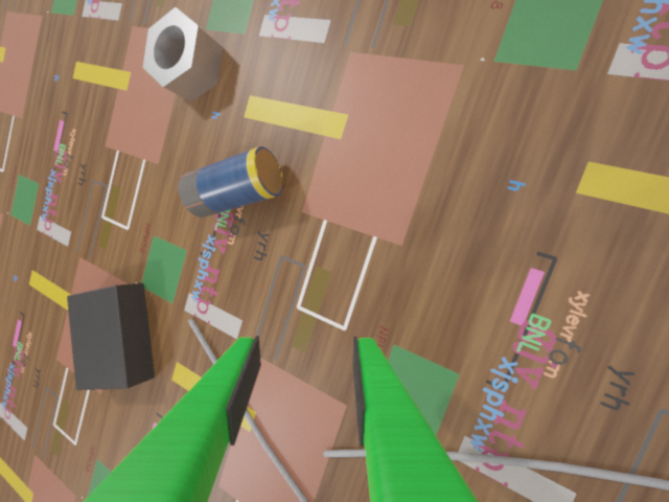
### From the battery at 231,183, how far is the nut at 193,62?
7.8 centimeters

### Say which is nearer to the lens: the box at 110,338 or point 308,338.
point 308,338

### Looking at this photo, what's the depth of point 516,149?
13.8 centimeters

### distance from camera to point 488,470?
14.1 centimeters

### Distance from camera: which is greater, point 595,248 or the battery at 231,183?
the battery at 231,183

### I'd like the distance from the camera to point 0,142.
29.0 centimeters

